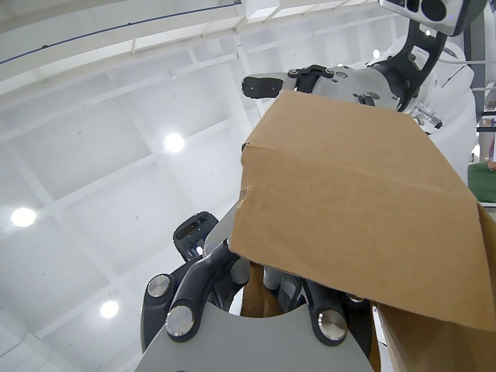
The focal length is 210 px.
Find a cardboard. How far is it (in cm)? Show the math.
Pixel: (350, 200)
Edge pixels: (243, 168), (480, 233)
Span in pixels = √((480 - 243)² + (233 - 168)²) = 246 px
Real span ≈ 7.3 cm
Distance from the camera = focal length · real span / span in pixels = 210 · 7.3 / 246 = 6.2 cm
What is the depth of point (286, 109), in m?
0.098
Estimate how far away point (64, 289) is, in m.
2.845
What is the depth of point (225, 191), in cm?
344.3
